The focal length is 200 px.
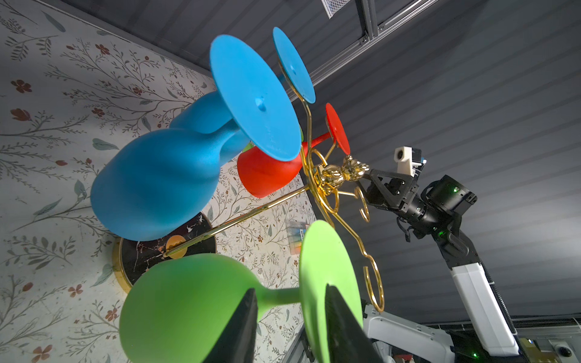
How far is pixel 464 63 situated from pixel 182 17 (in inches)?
32.42

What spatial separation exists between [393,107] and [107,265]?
0.867 m

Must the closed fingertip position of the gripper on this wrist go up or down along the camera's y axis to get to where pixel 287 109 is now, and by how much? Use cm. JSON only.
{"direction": "up", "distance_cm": 10.1}

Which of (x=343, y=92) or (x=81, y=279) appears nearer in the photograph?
(x=81, y=279)

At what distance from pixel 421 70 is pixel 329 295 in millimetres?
859

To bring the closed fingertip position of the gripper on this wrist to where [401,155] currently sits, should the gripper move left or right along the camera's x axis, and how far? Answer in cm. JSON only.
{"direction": "right", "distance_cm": 26.0}

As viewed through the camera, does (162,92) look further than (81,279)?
Yes

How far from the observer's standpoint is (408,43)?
0.715 metres

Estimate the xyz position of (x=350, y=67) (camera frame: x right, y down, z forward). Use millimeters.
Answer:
(239, -425, 810)

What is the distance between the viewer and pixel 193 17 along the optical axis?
1.522ft

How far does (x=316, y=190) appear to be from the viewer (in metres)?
0.193

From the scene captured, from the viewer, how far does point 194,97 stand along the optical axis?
1.671 ft

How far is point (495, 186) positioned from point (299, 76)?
77.0cm

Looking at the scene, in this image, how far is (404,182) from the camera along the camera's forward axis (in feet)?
1.326

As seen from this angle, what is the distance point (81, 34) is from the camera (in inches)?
13.41

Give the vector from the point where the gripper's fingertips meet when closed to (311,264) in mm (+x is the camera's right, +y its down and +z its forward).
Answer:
(11, -12, 9)

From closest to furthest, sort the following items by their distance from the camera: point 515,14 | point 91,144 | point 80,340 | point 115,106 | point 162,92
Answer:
point 80,340 < point 91,144 < point 115,106 < point 162,92 < point 515,14

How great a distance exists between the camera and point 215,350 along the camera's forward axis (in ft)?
0.200

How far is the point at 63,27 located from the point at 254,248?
0.504 m

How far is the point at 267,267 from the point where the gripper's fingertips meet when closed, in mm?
458

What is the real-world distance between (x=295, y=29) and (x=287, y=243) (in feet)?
1.974

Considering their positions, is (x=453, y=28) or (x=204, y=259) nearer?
(x=204, y=259)

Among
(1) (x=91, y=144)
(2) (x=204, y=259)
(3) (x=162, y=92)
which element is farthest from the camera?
(3) (x=162, y=92)

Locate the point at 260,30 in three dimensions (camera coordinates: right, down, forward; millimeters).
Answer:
(-85, -393, 563)

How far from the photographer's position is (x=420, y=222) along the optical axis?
0.454 m

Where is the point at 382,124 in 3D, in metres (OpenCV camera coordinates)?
(0.347, -0.204, 0.773)

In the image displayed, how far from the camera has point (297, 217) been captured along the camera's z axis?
0.730m
